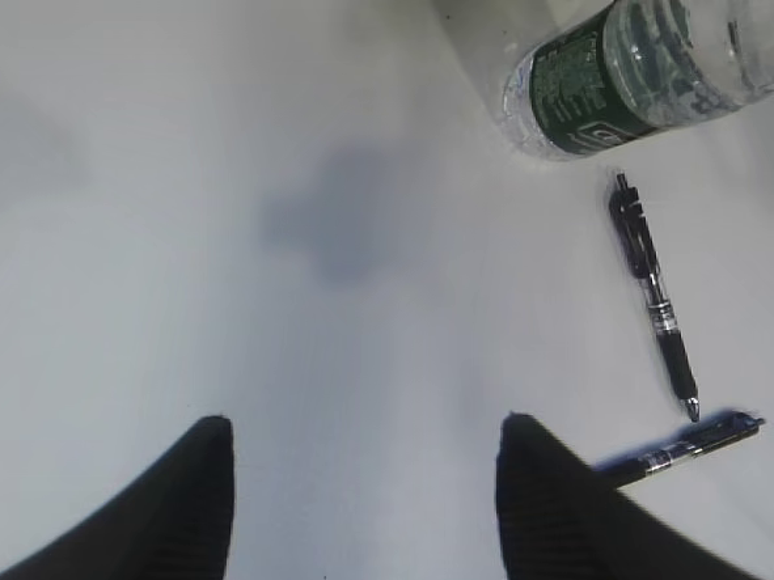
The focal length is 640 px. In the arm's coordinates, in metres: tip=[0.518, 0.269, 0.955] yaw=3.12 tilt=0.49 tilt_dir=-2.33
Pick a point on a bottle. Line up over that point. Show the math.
Bottle: pixel (650, 66)
Going straight down, the gripper lands at: (228, 358)
Gap right in the picture ≈ 0.145 m
Gap up in the picture ≈ 0.117 m
Picture right, in the arm's axes = (cos(yaw), sin(yaw)) = (cos(3.12), sin(3.12)) = (-1.000, 0.022)
Picture up, in the arm's axes = (-sin(yaw), cos(yaw)) = (-0.022, -1.000)
Move = gap right × picture right + gap up × picture up = 0.145 × (-1.000, 0.022) + 0.117 × (-0.022, -1.000) = (-0.148, -0.114) m
Target = tip + move = (0.518, 0.269) + (-0.148, -0.114) = (0.370, 0.155) m
Length of the move = √((-0.148)² + (-0.114)²) = 0.187 m
Lined up before moving (within 0.02 m)? 0.187 ≥ 0.02, so no
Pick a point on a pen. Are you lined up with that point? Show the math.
Pen: pixel (626, 210)
Going straight down, the gripper lands at: (228, 358)
Gap right in the picture ≈ 0.213 m
Gap up in the picture ≈ 0.076 m
Picture right, in the arm's axes = (cos(yaw), sin(yaw)) = (cos(3.12), sin(3.12)) = (-1.000, 0.022)
Picture up, in the arm's axes = (-sin(yaw), cos(yaw)) = (-0.022, -1.000)
Move = gap right × picture right + gap up × picture up = 0.213 × (-1.000, 0.022) + 0.076 × (-0.022, -1.000) = (-0.215, -0.071) m
Target = tip + move = (0.518, 0.269) + (-0.215, -0.071) = (0.303, 0.198) m
Length of the move = √((-0.215)² + (-0.071)²) = 0.226 m
Lined up (within 0.02 m)? 0.226 ≥ 0.02, so no
